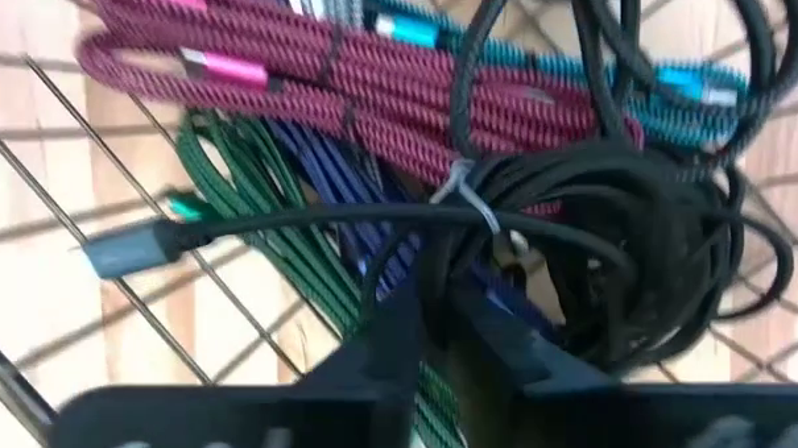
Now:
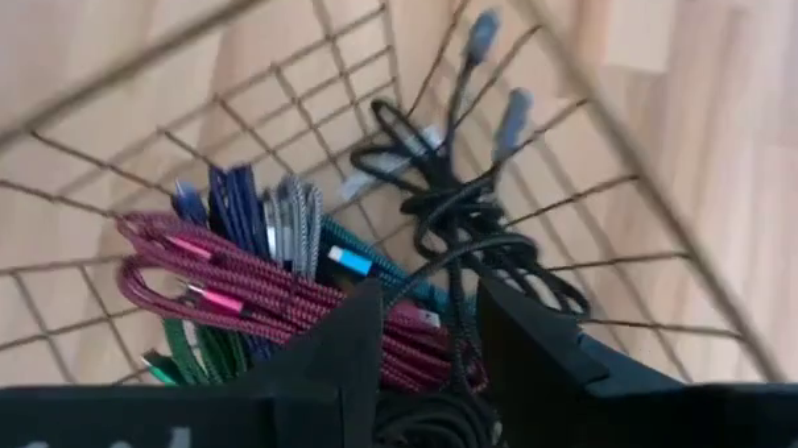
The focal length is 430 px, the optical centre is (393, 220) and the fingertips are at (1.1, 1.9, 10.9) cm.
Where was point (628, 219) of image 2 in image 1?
out of view
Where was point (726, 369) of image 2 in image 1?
out of view
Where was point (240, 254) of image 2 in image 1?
out of view
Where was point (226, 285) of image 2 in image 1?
[235, 41]
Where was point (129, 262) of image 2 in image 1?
[93, 38]
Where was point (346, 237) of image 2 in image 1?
[395, 1]
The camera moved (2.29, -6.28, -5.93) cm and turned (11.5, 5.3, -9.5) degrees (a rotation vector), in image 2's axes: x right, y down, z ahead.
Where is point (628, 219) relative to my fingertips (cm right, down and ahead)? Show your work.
In image 1: out of view, so can't triangulate
Depth ≈ 25.4 cm
Right of the camera = (x - centre x) * depth / focal length = (628 - 393) * 25.4 / 430 = 13.9 cm
Down from the camera = (y - centre y) * depth / focal length = (219 - 220) * 25.4 / 430 = -0.1 cm
Offset = (right, down, depth) - fingertips = (13.9, -0.1, 25.4) - (1.1, 1.9, 10.9) = (12.8, -2.0, 14.5) cm
Between the fingers? no
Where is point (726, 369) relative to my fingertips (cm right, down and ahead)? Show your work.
In image 1: out of view, so can't triangulate
Depth ≈ 24.7 cm
Right of the camera ≈ 19.4 cm
Down from the camera ≈ 8.7 cm
Offset = (right, down, depth) - fingertips = (19.4, 8.7, 24.7) - (1.1, 1.9, 10.9) = (18.3, 6.8, 13.8) cm
Between the fingers? no
